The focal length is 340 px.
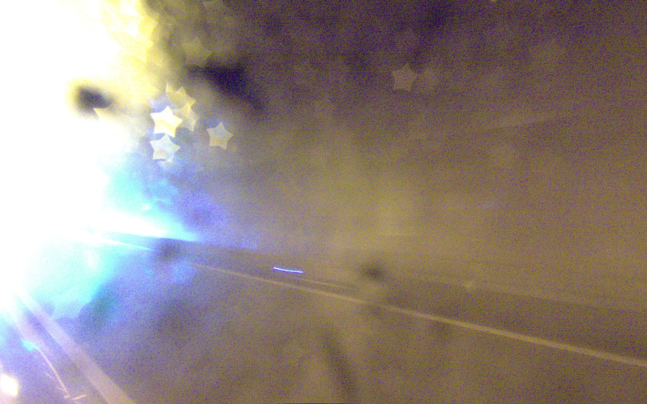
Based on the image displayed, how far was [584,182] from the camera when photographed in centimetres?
472

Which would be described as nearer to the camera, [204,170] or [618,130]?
[618,130]

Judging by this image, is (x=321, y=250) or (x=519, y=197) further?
(x=321, y=250)

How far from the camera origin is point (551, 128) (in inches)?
197

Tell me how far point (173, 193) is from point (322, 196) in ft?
26.3

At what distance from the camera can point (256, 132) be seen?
9.42 m

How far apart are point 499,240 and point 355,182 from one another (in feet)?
10.00

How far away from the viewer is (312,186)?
27.0 ft

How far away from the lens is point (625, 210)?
14.5 feet

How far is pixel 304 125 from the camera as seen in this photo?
826cm

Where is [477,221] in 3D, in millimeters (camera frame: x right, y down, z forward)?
(2689, 345, 5683)

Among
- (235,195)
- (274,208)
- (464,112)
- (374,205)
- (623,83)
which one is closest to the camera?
(623,83)

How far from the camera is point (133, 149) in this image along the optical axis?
1548cm

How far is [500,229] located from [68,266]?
9.70 meters

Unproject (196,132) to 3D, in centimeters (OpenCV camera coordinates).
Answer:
(-414, -225, 1145)

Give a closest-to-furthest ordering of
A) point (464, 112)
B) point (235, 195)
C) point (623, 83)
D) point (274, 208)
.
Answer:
point (623, 83) → point (464, 112) → point (274, 208) → point (235, 195)

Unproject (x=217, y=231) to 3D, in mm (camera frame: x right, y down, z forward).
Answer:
(-3271, 962, 10943)

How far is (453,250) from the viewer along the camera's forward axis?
581 cm

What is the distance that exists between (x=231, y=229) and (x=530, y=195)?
8005 millimetres

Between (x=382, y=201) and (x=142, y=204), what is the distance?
13.2 metres

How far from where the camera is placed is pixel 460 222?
582cm

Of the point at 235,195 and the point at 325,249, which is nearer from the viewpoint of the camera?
the point at 325,249

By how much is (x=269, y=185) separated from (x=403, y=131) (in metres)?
4.19
